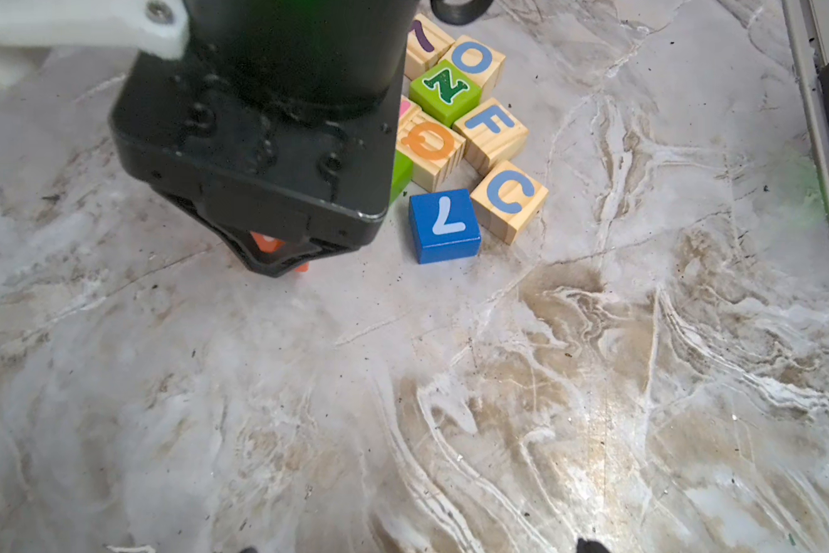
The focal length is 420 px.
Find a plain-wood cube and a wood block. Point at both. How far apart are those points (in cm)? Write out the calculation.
Plain-wood cube: pixel (471, 54), depth ~ 24.4 cm
Wood block: pixel (492, 130), depth ~ 22.5 cm
Offset in the image plane ~ 5.0 cm
Depth offset = 24.4 - 22.5 = 1.9 cm
Total distance = sqrt(offset in the image plane**2 + depth offset**2) = sqrt(5.0**2 + 1.9**2) = 5.3 cm
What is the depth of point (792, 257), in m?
0.23
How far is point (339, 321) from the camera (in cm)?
19.7
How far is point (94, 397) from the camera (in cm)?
17.8
